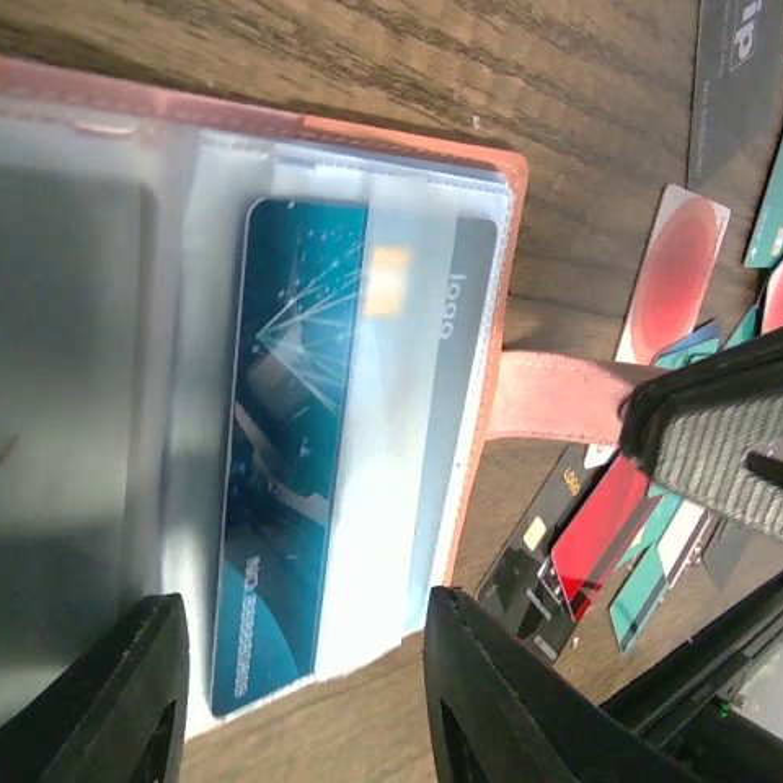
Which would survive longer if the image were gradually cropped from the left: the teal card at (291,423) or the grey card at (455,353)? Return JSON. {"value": "the grey card"}
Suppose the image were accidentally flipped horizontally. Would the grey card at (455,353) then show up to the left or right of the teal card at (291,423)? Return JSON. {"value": "left"}
